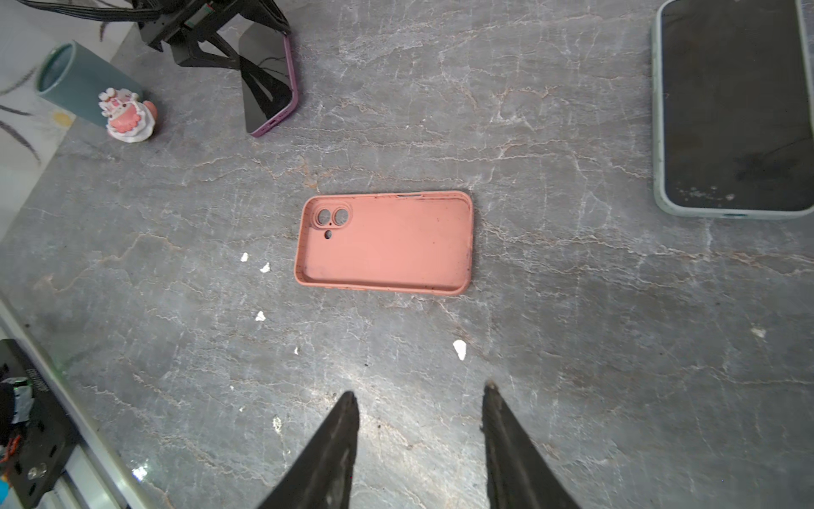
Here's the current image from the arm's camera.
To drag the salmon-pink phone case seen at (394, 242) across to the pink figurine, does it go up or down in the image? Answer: up
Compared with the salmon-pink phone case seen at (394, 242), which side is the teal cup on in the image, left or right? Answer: left
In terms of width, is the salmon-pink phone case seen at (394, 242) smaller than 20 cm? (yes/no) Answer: yes
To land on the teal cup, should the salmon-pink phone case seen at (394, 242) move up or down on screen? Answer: up
